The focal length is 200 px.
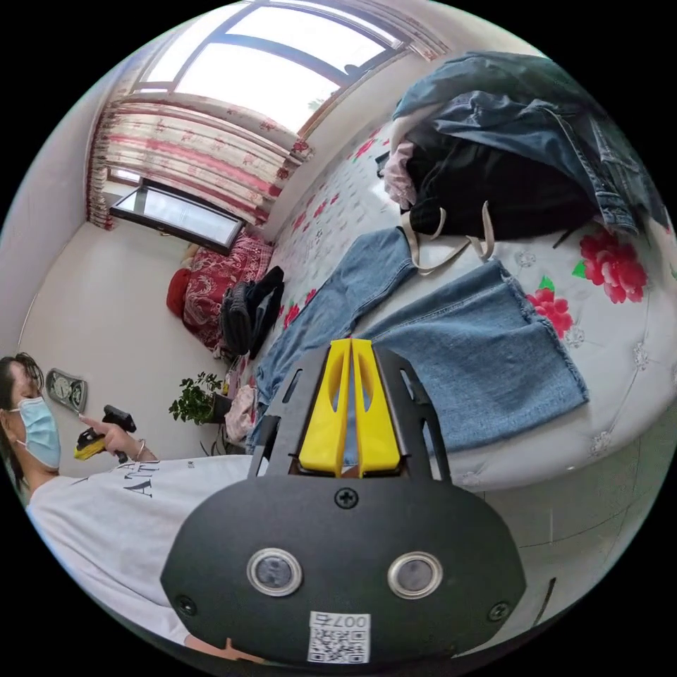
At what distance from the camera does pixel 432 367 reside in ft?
1.028

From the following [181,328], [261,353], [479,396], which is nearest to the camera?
[479,396]

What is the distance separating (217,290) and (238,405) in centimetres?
108.0

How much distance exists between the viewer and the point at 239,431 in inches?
37.37

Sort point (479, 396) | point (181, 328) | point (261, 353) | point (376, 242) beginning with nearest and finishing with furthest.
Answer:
point (479, 396)
point (376, 242)
point (261, 353)
point (181, 328)

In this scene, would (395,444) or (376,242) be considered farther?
(376,242)

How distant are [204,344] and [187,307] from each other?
443 mm

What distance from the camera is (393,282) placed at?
1.386 ft

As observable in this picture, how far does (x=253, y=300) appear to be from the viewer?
40.61 inches

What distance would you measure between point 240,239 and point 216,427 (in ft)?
6.372

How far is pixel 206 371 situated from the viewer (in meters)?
1.722

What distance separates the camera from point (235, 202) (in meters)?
1.549

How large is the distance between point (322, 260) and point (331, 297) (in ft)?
0.924

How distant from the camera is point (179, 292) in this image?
4.923ft

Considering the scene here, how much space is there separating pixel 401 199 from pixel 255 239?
2.010 meters

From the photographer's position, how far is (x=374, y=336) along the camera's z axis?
1.409 feet

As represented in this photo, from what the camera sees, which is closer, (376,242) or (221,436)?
(376,242)

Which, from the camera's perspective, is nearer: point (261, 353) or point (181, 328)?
point (261, 353)

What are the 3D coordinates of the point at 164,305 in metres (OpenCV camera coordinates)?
(-1.883, -0.421, 1.601)

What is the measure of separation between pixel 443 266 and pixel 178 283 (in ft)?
7.105

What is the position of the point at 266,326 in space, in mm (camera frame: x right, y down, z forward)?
(-442, -110, 1144)

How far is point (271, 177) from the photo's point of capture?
1392mm

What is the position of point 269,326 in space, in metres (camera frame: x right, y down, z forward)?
(-0.425, -0.110, 1.147)
